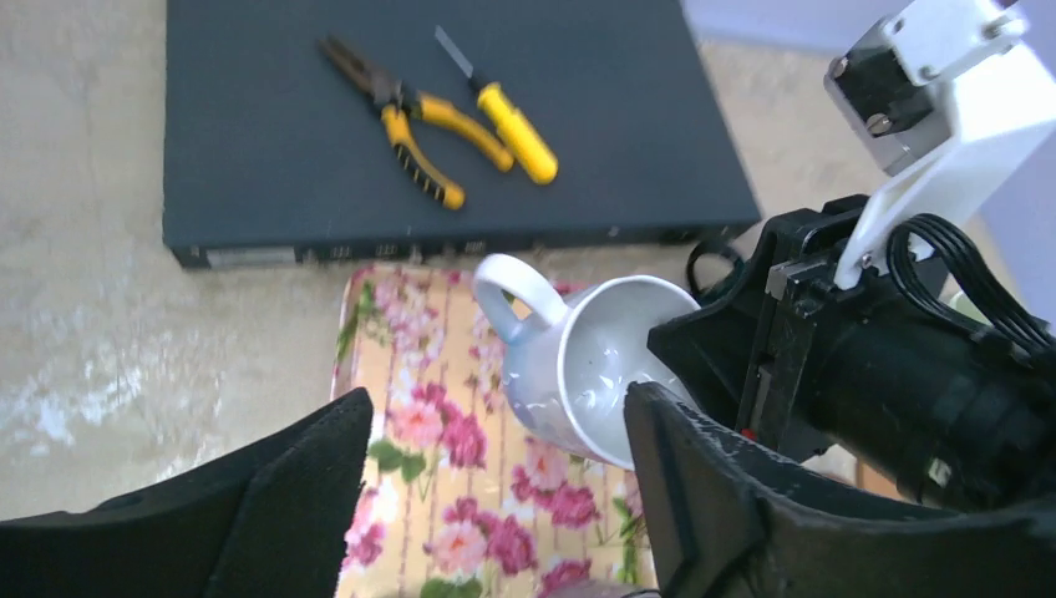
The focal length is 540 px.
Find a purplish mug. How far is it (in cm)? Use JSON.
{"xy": [580, 383], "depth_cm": 29.2}
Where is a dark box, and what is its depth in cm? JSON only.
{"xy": [292, 189], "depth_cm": 33.8}
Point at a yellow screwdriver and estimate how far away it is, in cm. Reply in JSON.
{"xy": [514, 130], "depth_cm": 39.1}
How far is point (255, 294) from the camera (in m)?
0.35
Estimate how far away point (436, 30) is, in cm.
42.0
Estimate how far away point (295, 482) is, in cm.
9.6
